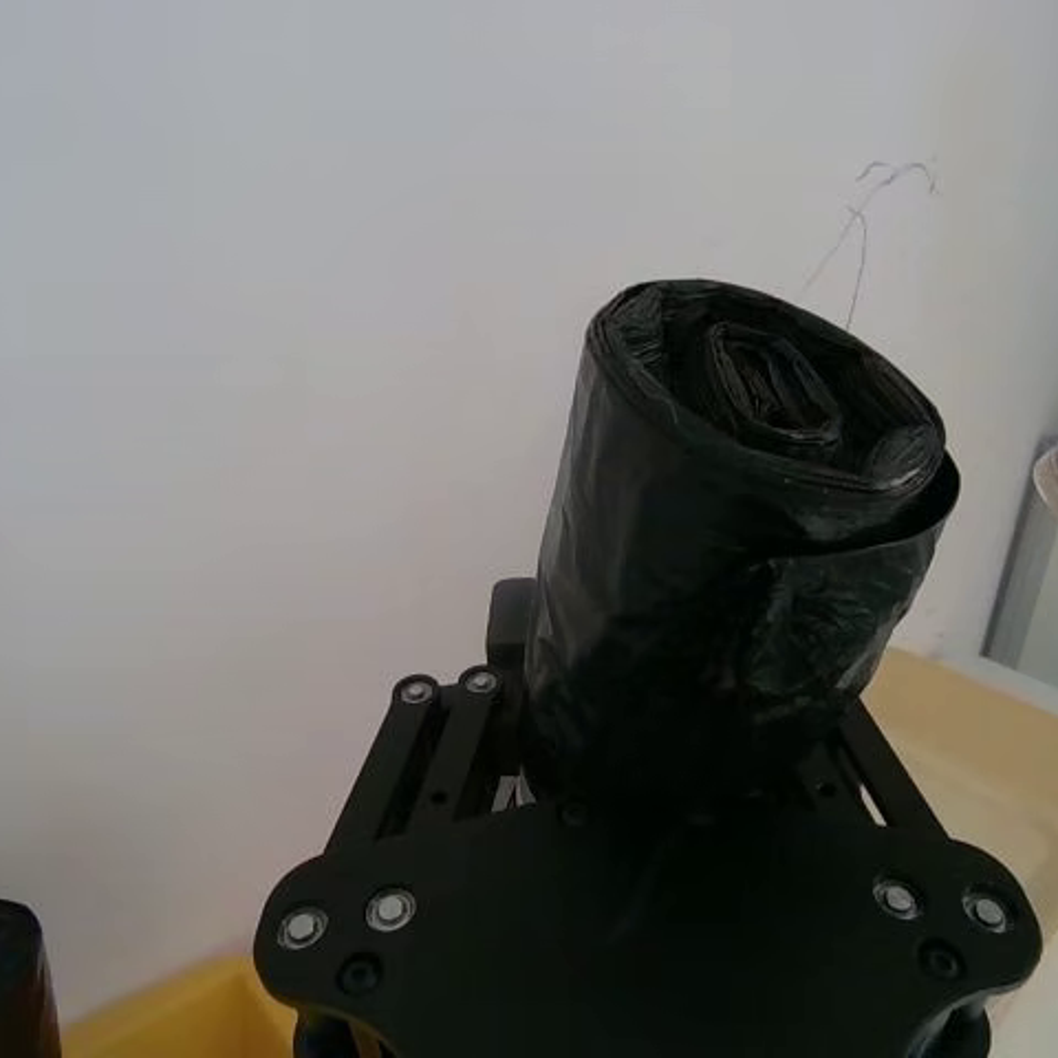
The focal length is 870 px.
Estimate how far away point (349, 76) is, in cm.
30.4
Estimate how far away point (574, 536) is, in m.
0.113
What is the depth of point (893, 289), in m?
0.663
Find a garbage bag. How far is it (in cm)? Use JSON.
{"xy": [754, 497], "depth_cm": 9.3}
